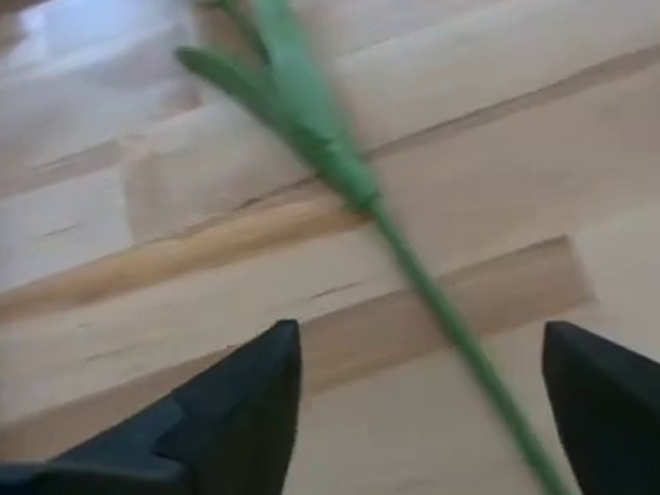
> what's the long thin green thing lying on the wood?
a plant stem with leaves
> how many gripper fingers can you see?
two
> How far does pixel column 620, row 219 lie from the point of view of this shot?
16.8cm
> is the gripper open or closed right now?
open
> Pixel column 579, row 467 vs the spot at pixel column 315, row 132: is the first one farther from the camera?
no
